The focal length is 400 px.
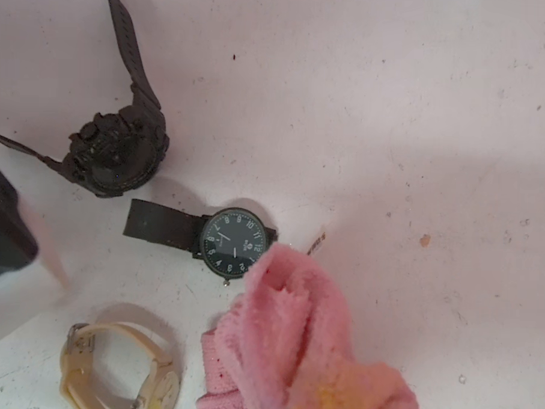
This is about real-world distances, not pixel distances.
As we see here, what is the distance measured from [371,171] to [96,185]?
0.166 meters

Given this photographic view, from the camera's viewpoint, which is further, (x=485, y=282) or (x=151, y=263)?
(x=151, y=263)

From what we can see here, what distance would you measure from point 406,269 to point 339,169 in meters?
0.073

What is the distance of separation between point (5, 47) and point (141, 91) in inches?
5.15

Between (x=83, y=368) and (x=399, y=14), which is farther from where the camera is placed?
(x=399, y=14)

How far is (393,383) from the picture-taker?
8.1cm

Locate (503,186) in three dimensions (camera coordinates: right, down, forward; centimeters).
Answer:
(14.7, -1.0, 23.9)

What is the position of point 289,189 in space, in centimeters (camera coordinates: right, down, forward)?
(1.2, -0.9, 26.1)

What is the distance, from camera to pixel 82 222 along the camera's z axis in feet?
0.908

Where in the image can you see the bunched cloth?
(300, 341)

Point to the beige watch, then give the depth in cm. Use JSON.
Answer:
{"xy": [155, 396], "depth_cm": 22.4}

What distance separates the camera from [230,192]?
0.267 metres

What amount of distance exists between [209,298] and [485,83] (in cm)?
22.3

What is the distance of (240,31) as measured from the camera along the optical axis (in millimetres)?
295

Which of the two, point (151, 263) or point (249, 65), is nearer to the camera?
point (151, 263)

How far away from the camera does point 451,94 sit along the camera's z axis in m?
0.259

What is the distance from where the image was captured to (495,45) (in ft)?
0.863

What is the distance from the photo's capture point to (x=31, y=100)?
0.305m

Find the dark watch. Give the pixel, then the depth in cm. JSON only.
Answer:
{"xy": [234, 242], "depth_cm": 24.7}

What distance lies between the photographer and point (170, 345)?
0.249m
